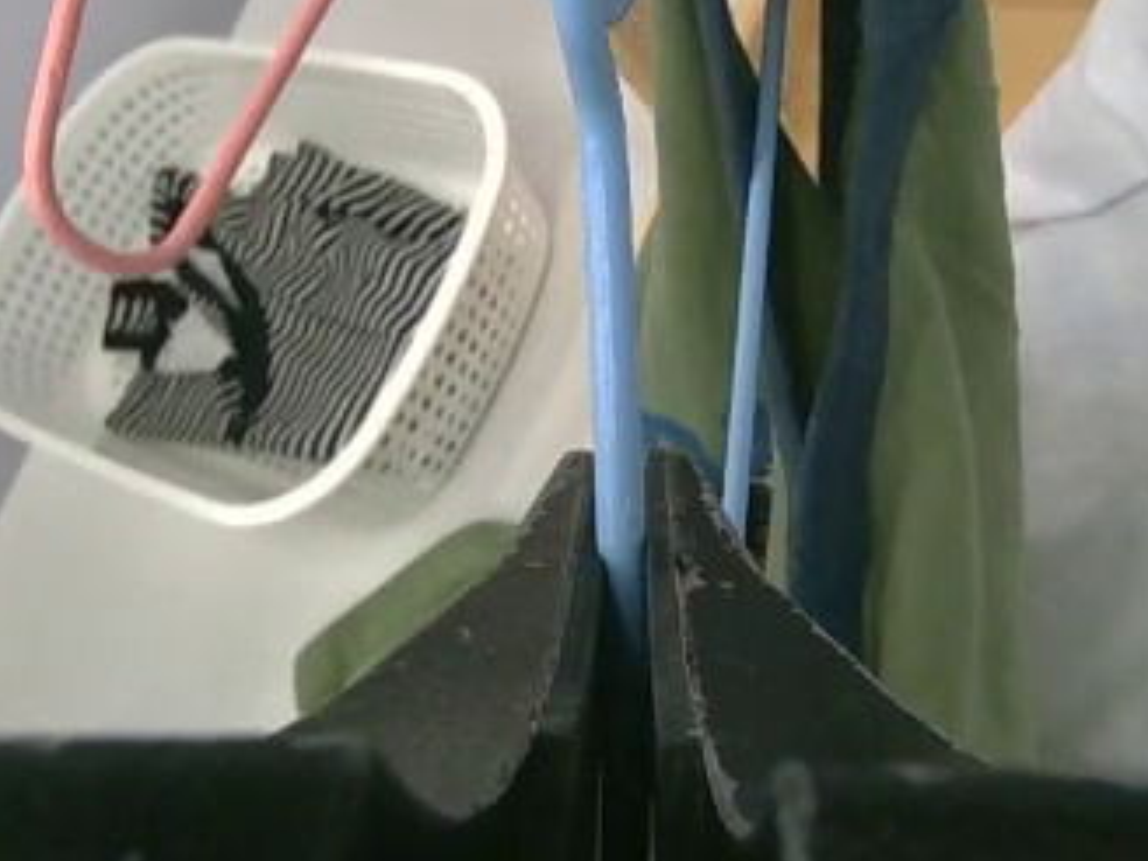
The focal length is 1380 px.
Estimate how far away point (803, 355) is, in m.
0.24
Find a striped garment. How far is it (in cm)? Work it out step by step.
Location: (309, 274)
Edges: (199, 441), (339, 160)
Size in pixels = sqrt((339 - 199)^2 + (441 - 160)^2) = 314 px
Actual size ≈ 17.6 cm
Distance = focal length * actual size / size in pixels = 1380 * 17.6 / 314 = 77.4 cm
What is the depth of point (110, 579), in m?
0.75
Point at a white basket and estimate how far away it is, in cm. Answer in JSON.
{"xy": [29, 369], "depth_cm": 79.6}
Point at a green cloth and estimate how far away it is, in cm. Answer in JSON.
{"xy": [887, 281], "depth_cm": 22.6}
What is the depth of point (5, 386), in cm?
76.4
